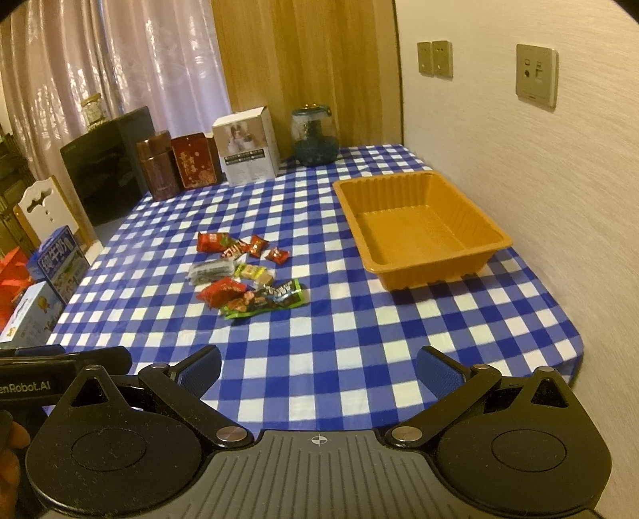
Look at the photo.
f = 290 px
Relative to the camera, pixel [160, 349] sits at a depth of 0.374 m.
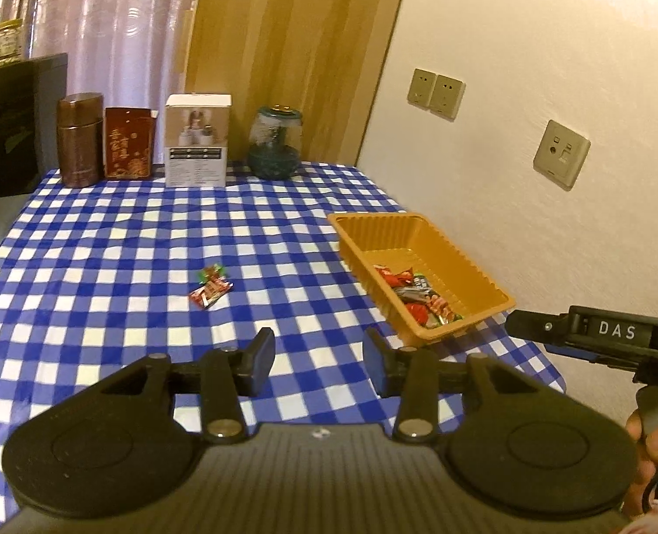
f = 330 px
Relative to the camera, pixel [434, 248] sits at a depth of 0.583 m.
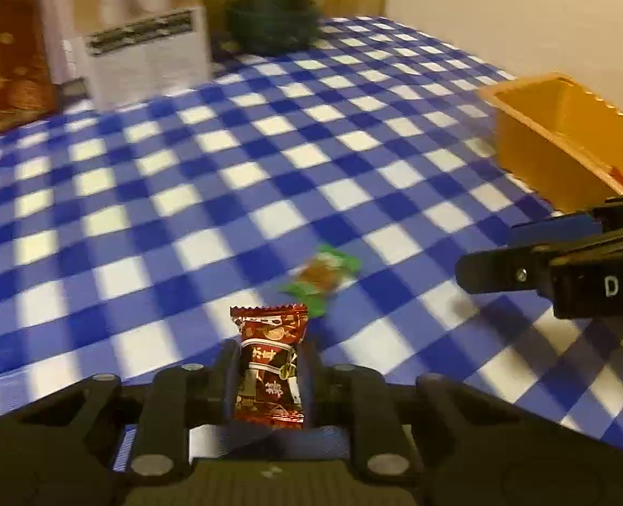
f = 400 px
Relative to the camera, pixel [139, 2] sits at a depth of 0.308 m.
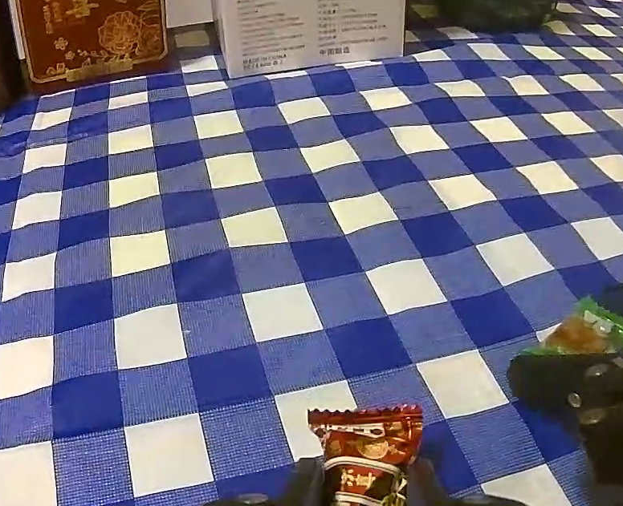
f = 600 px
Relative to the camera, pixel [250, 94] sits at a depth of 0.395 m.
